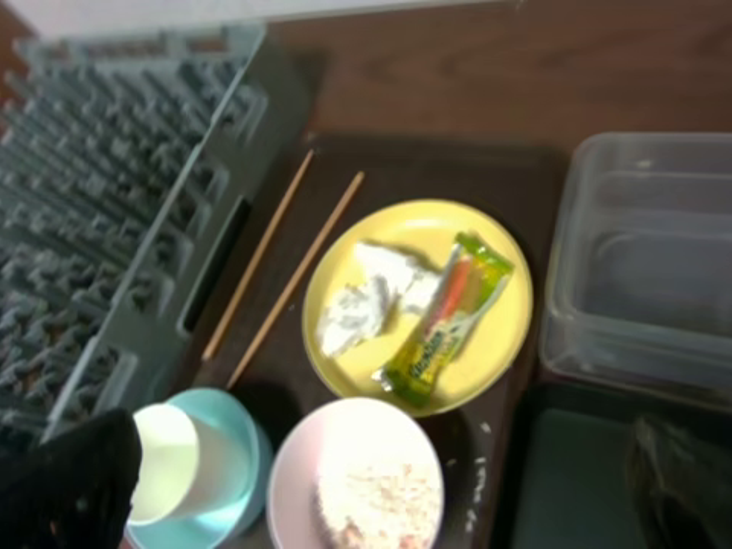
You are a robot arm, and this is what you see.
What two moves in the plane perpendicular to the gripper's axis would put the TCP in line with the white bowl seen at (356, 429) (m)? left 0.016 metres / down 0.175 metres
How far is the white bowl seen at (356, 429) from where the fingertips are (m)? approximately 0.266 metres
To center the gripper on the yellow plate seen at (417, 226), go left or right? right
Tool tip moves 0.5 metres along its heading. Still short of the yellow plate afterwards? no
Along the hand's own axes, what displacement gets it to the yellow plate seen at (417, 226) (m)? right 0.033 metres / down 0.075 metres / forward 0.346 metres
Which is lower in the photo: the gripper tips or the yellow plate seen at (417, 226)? the gripper tips
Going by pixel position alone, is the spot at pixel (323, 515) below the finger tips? yes
